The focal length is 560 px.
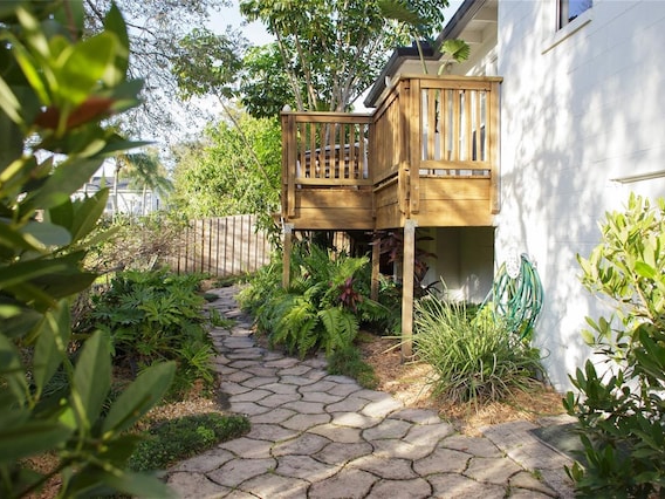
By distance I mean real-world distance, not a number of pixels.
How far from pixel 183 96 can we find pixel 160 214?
8.12ft

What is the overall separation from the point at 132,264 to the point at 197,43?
9.19 feet

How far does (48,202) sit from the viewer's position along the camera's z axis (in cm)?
63

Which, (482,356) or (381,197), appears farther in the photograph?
(381,197)

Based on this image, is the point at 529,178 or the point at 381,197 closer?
the point at 529,178

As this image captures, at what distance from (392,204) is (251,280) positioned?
4780 mm

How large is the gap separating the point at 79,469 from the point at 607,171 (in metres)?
3.92

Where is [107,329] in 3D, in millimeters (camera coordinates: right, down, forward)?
(-1677, 597, 4163)

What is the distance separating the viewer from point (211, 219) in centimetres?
1386

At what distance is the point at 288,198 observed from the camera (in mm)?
6854

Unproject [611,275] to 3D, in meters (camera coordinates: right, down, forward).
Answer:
(1.20, 0.11, 2.39)

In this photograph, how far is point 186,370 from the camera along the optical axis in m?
4.54

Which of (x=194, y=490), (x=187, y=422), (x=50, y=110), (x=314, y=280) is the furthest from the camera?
(x=314, y=280)

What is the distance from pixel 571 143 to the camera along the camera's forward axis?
14.0ft

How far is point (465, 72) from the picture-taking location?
8733 millimetres

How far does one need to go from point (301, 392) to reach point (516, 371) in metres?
1.77

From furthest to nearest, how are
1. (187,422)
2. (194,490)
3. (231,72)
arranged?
(231,72)
(187,422)
(194,490)

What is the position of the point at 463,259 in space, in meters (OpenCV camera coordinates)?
(1.95, 0.15, 8.34)

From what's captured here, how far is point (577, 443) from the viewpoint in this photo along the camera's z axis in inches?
131

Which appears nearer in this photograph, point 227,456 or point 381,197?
point 227,456

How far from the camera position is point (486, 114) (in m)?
5.63

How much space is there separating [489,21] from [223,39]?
3.50m

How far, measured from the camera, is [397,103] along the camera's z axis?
5669mm
